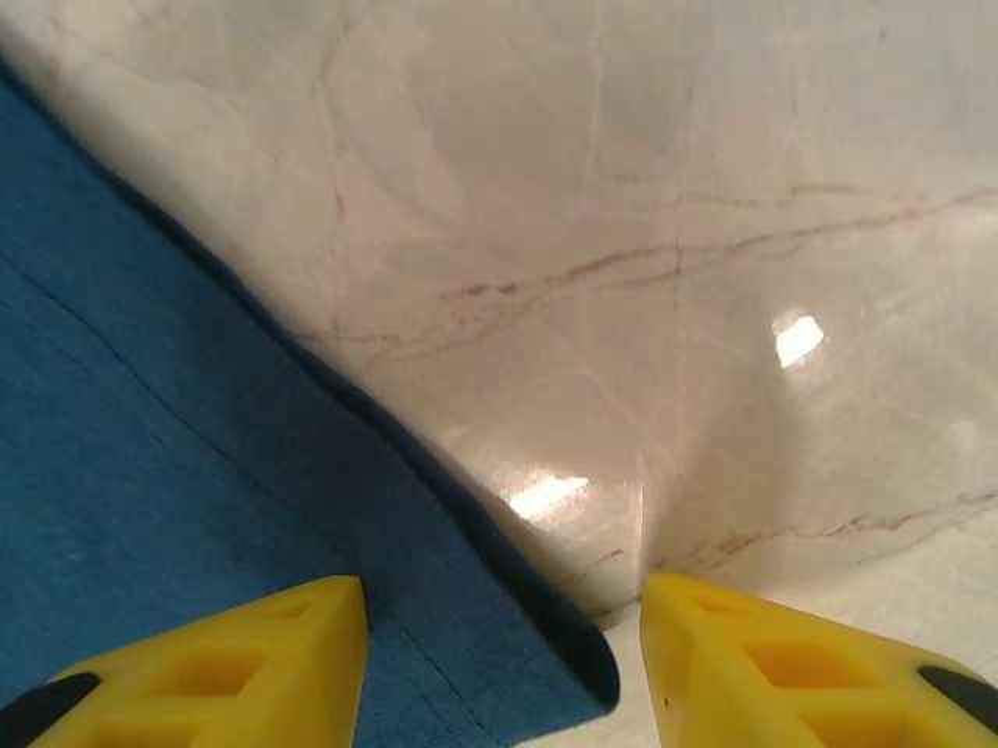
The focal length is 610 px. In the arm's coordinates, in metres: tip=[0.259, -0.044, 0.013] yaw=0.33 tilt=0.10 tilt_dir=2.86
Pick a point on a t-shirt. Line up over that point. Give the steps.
T-shirt: pixel (156, 468)
Where the gripper would land: (501, 606)
Error right in the picture ≈ -0.052 m
Error up in the picture ≈ 0.020 m
Picture right, in the arm's axes = (cos(yaw), sin(yaw)) = (cos(0.33), sin(0.33)) = (0.946, 0.324)
Picture up, in the arm's axes = (-sin(yaw), cos(yaw)) = (-0.324, 0.946)
Move = error right × picture right + error up × picture up = -0.052 × (0.946, 0.324) + 0.020 × (-0.324, 0.946) = (-0.056, 0.002) m
Target = tip + move = (0.259, -0.044) + (-0.056, 0.002) = (0.203, -0.042) m
Length of the move = √((-0.056)² + 0.002²) = 0.056 m
Lined up before the move (within 0.02 m)? 0.056 ≥ 0.02, so no
